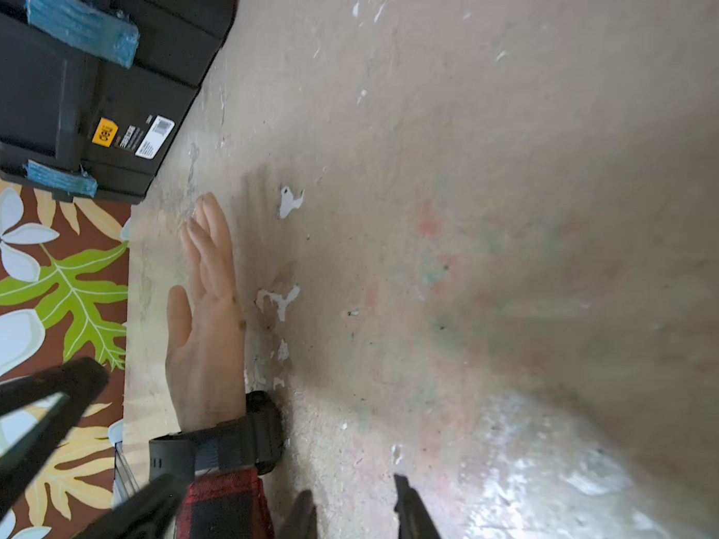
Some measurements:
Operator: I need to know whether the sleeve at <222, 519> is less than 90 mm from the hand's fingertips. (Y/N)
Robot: N.
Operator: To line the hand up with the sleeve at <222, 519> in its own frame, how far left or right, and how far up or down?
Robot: Left: 77 mm, down: 105 mm.
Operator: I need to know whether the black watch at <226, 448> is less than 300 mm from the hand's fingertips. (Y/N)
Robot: Y.
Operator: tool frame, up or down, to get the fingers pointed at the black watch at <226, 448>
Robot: Down.
